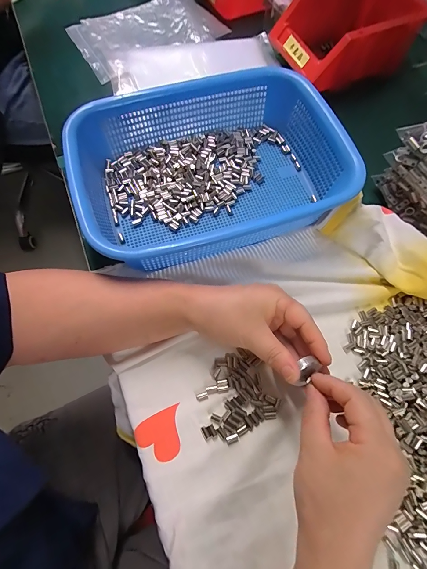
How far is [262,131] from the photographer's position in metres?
0.395

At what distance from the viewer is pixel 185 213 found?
0.346 m

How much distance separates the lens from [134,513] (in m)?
0.413

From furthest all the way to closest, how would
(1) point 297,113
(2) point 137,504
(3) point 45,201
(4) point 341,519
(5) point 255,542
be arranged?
(3) point 45,201, (2) point 137,504, (1) point 297,113, (5) point 255,542, (4) point 341,519

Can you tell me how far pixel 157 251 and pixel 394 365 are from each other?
25.7 centimetres

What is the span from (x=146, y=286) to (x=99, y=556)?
1.104 ft

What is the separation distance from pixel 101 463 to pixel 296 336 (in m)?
0.303

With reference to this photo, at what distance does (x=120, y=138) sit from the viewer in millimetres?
356

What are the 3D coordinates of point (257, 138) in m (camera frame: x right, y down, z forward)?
(0.059, -0.197, 0.392)

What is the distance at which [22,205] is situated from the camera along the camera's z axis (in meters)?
1.174

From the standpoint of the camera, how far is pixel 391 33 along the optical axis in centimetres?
37.5

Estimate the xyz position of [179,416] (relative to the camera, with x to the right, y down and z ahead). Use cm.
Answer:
(-3.3, 12.6, 27.8)

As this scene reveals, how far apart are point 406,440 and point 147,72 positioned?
54.7cm

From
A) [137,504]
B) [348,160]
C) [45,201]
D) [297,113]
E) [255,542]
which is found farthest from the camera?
[45,201]

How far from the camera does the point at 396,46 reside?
1.325 ft

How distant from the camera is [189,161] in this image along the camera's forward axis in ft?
1.199

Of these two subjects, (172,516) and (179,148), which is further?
(179,148)

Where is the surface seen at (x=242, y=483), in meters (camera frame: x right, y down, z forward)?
(0.025, 0.176, 0.258)

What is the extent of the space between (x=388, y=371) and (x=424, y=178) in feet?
0.666

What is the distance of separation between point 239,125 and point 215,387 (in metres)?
0.336

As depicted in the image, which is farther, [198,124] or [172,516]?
[198,124]

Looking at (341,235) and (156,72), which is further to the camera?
(156,72)

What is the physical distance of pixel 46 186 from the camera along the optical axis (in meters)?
1.149
